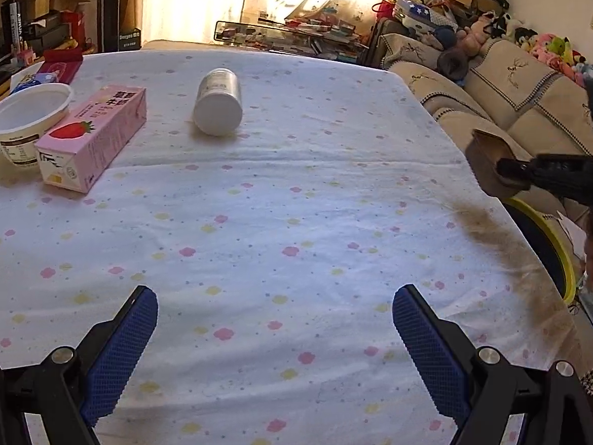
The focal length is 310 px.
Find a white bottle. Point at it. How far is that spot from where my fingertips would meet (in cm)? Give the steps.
Where the fingertips would meet: at (271, 289), depth ~ 13.1 cm
White bottle: at (219, 102), depth ~ 27.1 cm
Forward = object depth - fingertip depth = 27.1 - 13.1 = 14.0 cm
Right of the fingertips ~ -4.8 cm
Down from the fingertips ~ -13.1 cm
Straight-line distance = sqrt(forward**2 + right**2 + down**2) = sqrt(14.0**2 + (-4.8)**2 + (-13.1)**2) = 19.8 cm
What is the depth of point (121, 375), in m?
0.076
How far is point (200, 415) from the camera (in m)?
0.127
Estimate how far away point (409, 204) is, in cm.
27.5
